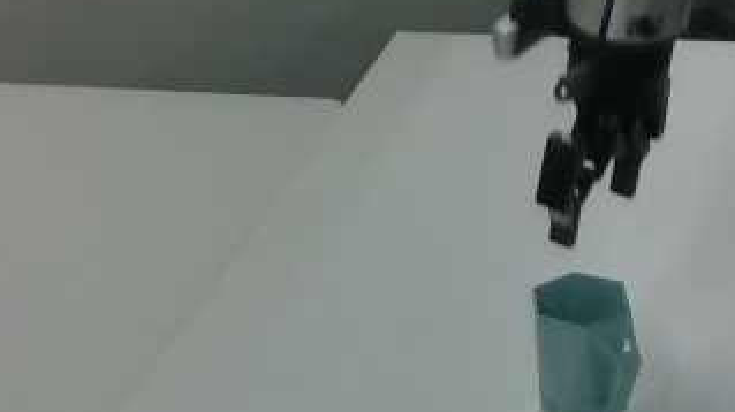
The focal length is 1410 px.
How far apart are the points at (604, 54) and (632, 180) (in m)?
0.16
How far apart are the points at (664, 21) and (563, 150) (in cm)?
11.4
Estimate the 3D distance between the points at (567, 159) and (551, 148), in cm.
1.5
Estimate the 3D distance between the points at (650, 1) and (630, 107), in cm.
8.6
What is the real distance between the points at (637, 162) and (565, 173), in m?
0.12
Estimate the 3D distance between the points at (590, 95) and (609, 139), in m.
0.04
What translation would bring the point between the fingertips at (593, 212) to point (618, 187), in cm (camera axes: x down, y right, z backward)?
-2.4, 2.6, -2.5
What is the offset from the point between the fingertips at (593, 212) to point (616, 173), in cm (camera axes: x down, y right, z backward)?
-3.5, 2.3, -1.9
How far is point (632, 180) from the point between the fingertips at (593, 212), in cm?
4.6
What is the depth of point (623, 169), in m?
1.15
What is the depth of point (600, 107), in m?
1.03
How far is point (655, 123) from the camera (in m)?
1.12
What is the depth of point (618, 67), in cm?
100.7
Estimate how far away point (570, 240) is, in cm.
109.8
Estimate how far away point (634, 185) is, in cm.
114.7
